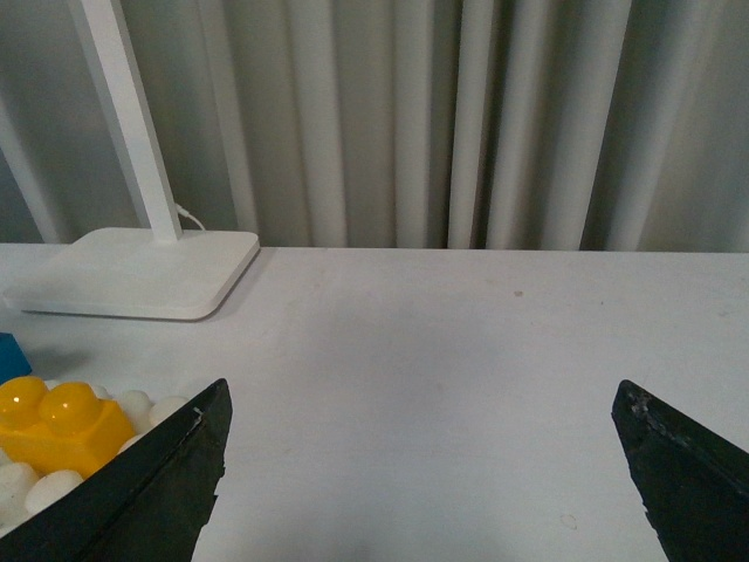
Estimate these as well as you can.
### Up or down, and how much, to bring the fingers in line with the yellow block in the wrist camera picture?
down 10.7 centimetres

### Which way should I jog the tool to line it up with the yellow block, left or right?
left

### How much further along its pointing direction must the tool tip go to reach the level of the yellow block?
8.8 centimetres

